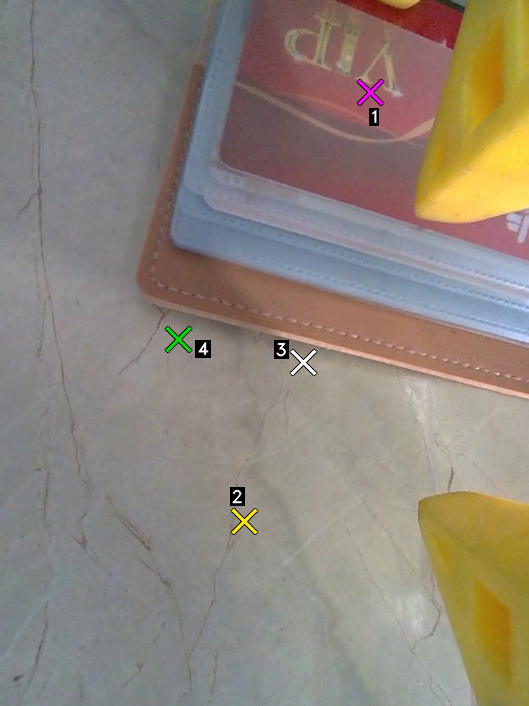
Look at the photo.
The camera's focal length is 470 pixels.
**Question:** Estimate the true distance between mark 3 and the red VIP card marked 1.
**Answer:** 6.7 cm

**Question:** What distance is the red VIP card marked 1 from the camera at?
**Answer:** 11.2 cm

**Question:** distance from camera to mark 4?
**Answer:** 10.4 cm

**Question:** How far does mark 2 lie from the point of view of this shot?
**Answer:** 9.7 cm

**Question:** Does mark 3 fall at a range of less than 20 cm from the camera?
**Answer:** Yes

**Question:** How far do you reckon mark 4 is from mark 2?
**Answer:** 4.1 cm

